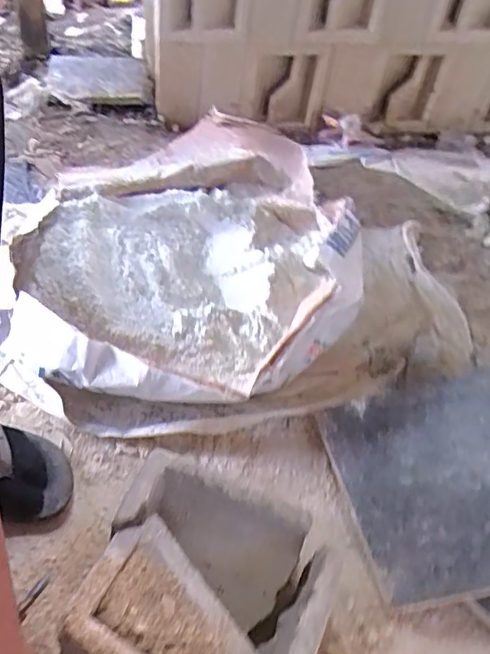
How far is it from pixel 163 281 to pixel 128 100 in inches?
26.26

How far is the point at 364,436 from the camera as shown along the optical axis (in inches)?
25.00

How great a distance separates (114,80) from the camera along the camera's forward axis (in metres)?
1.345

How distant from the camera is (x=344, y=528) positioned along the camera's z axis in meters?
0.602

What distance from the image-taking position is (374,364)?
31.95 inches

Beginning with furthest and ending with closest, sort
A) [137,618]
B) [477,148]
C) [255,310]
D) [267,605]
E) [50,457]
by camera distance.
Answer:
[477,148] > [255,310] > [50,457] > [267,605] > [137,618]

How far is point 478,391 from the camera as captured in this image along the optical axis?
0.682 meters

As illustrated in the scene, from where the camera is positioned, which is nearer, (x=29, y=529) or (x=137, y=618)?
(x=137, y=618)

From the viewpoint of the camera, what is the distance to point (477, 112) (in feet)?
4.830

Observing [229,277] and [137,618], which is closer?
[137,618]

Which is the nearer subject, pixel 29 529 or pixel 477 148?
pixel 29 529

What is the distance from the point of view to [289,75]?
133.4 cm

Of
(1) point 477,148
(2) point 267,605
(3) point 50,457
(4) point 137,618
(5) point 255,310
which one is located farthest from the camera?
(1) point 477,148

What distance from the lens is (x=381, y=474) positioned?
0.614 m

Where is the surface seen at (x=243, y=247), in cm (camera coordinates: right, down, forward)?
(-0.9, -12.7, 94.1)

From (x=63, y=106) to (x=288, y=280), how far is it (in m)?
0.739

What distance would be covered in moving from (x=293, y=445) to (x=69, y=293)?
0.365 metres

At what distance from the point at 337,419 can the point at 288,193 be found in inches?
20.20

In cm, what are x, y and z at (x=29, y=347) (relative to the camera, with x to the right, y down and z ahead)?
(-26.4, 2.6, 62.0)

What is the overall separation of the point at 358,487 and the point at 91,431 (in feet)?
1.064

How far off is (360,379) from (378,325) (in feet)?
0.417

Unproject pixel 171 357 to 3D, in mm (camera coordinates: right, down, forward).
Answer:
(-103, 45, 725)

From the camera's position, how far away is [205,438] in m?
0.647
